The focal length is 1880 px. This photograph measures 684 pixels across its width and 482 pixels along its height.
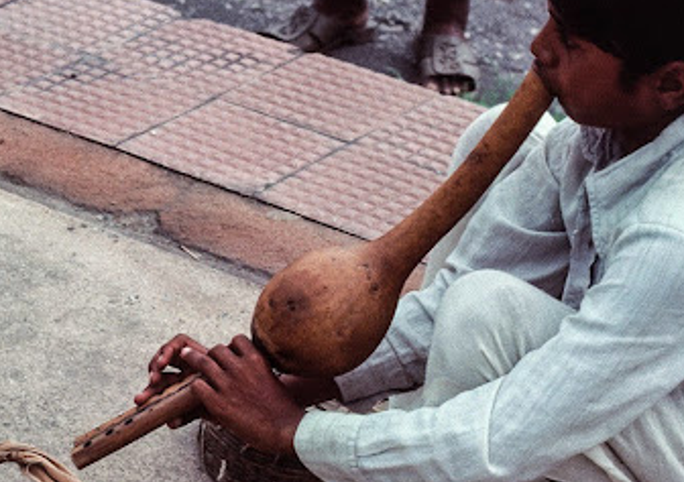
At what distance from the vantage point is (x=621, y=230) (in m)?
2.25

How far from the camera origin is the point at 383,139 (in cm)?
372

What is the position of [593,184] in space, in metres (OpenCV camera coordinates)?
(0.30, -0.07, 2.29)

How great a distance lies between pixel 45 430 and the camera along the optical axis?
2744 millimetres

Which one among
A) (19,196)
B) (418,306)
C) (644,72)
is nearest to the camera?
(644,72)

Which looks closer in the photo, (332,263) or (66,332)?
(332,263)

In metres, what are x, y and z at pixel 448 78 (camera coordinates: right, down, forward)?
(0.24, -0.36, 4.17)

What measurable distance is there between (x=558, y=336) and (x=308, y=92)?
1.76 metres

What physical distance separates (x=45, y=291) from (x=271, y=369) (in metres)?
0.82

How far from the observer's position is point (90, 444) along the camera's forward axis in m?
2.32

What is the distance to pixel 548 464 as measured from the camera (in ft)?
7.26

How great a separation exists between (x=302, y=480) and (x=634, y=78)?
77 cm

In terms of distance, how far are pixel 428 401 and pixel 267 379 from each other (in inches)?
8.6

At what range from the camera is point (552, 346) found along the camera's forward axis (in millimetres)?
2182

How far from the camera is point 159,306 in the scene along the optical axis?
308 centimetres

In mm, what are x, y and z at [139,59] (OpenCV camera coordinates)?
(-423, -378, 3918)

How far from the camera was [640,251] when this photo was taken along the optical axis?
2150 millimetres

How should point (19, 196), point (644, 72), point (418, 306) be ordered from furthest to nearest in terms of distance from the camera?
point (19, 196), point (418, 306), point (644, 72)

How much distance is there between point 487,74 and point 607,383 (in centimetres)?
227

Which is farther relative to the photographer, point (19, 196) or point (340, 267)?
point (19, 196)

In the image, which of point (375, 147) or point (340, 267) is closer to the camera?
point (340, 267)

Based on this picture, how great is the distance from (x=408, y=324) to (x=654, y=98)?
56 centimetres

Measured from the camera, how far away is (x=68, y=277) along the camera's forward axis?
313cm
